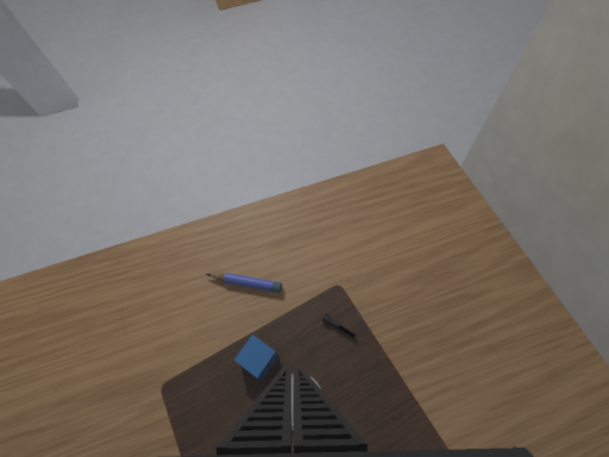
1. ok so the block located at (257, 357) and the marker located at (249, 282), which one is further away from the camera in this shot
My answer is the marker.
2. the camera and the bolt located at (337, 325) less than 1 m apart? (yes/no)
yes
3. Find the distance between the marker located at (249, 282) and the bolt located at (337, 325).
About 0.153 m apart.
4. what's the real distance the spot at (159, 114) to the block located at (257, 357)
~1.850 m
